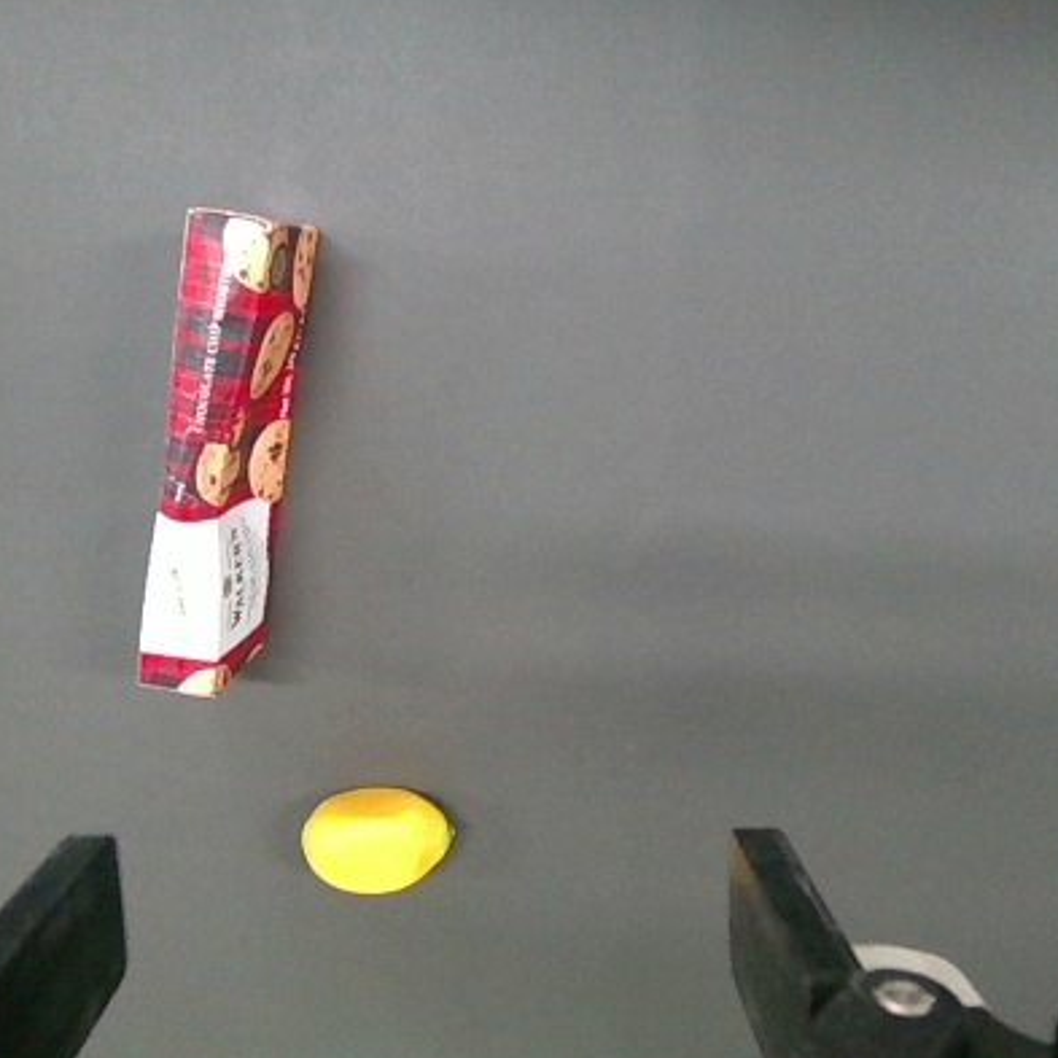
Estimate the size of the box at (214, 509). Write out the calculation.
Real span ≈ 22.9 cm
Edges: (190, 693), (254, 215)
Span in pixels = √((254 − 190)² + (693 − 215)²) = 482 px
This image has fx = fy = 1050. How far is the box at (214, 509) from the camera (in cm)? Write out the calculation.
Depth = focal length × real span / span in pixels = 1050 × 22.9 / 482 = 49.9 cm
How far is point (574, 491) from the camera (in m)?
0.572
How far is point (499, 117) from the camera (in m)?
0.531
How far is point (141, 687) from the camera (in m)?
0.594
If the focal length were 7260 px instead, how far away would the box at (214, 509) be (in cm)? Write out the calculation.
Depth = focal length × real span / span in pixels = 7260 × 22.9 / 482 = 344.9 cm
